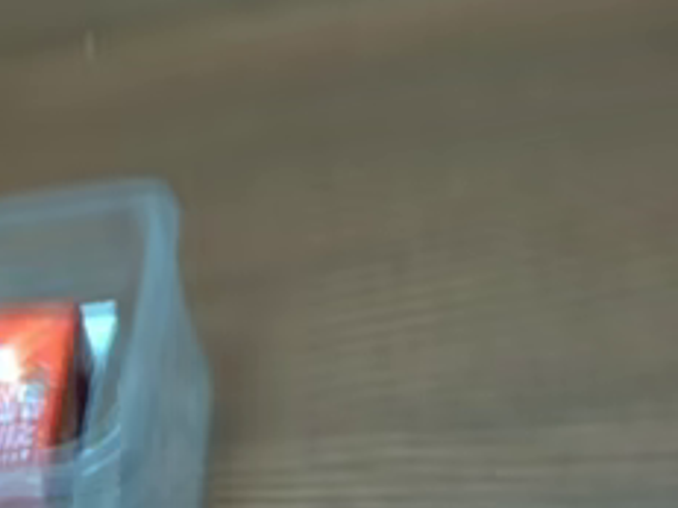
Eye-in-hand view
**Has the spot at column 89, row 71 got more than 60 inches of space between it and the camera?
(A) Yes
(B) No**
B

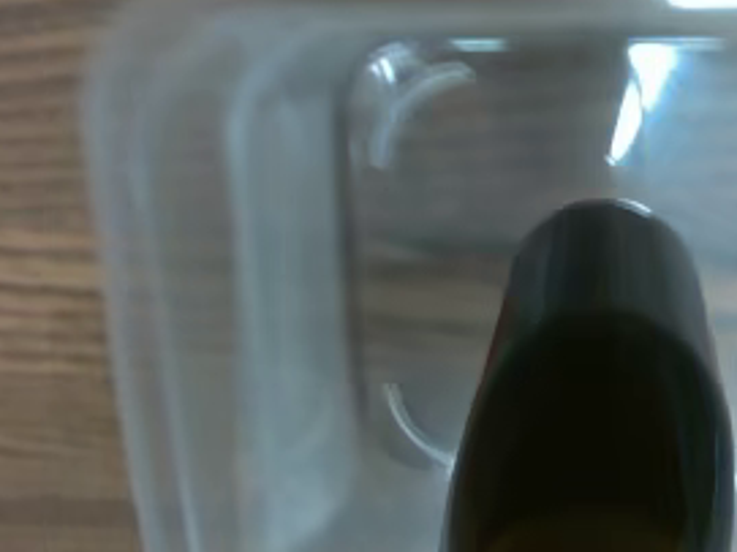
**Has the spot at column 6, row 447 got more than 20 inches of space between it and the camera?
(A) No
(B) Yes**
A

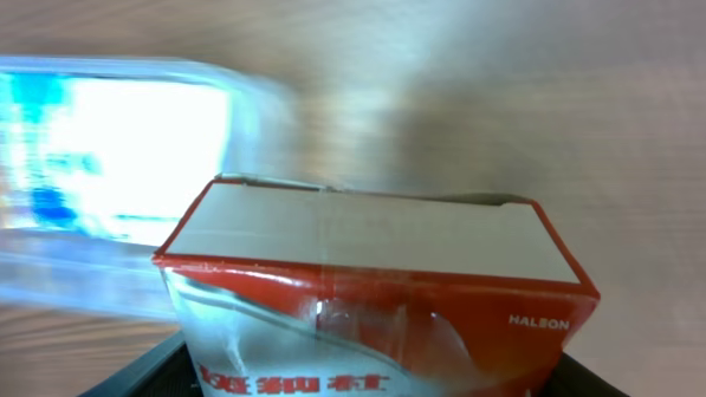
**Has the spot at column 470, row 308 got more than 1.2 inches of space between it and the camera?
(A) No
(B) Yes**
B

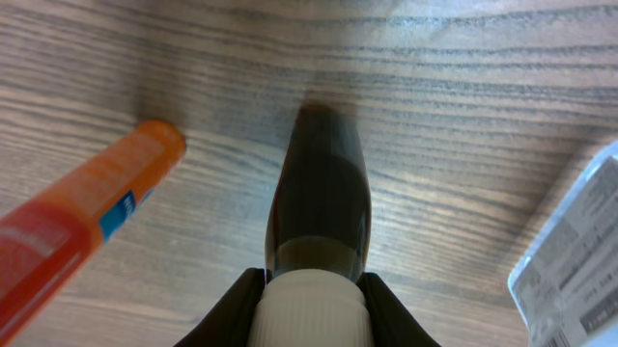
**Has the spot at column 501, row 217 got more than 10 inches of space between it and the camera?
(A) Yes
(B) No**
B

